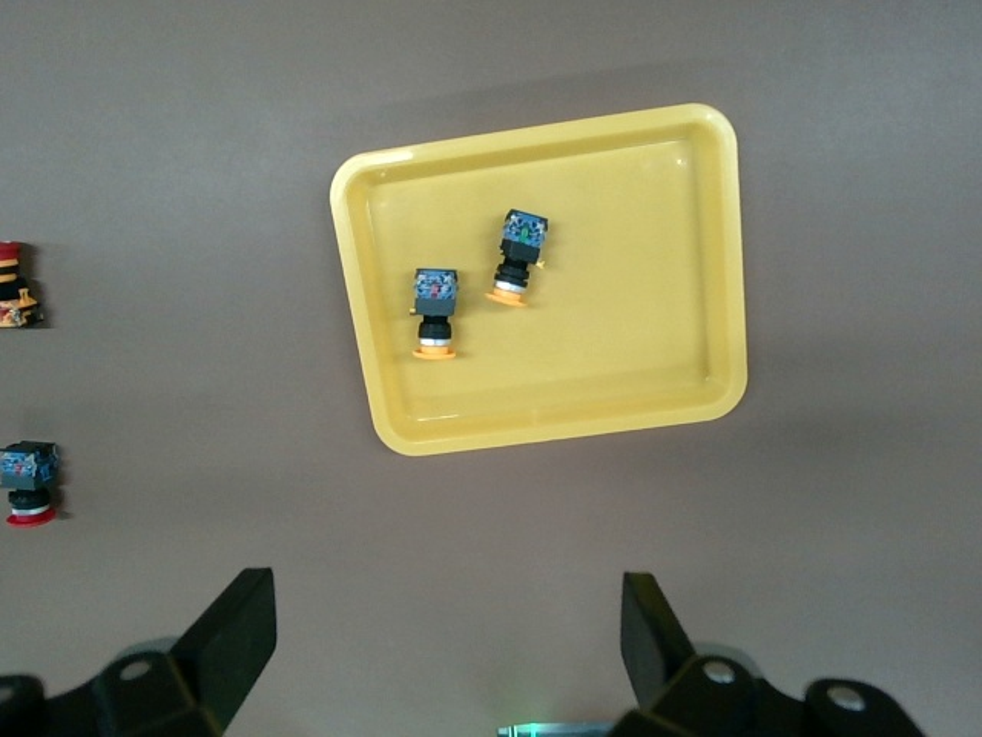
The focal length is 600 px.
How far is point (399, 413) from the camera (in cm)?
55.2
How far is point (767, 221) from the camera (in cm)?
51.1
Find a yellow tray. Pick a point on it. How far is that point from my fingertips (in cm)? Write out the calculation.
Where the fingertips would meet: pixel (455, 587), depth: about 16.4 cm
Yellow tray: pixel (646, 306), depth: about 53.3 cm
Ahead = object depth - fingertip depth = 53.3 - 16.4 = 36.9 cm
Right of the fingertips: about 14.7 cm
Down from the fingertips: about -11.8 cm
Distance = sqrt(ahead^2 + right^2 + down^2) = sqrt(36.9^2 + 14.7^2 + (-11.8)^2) = 41.4 cm
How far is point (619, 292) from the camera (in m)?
0.531
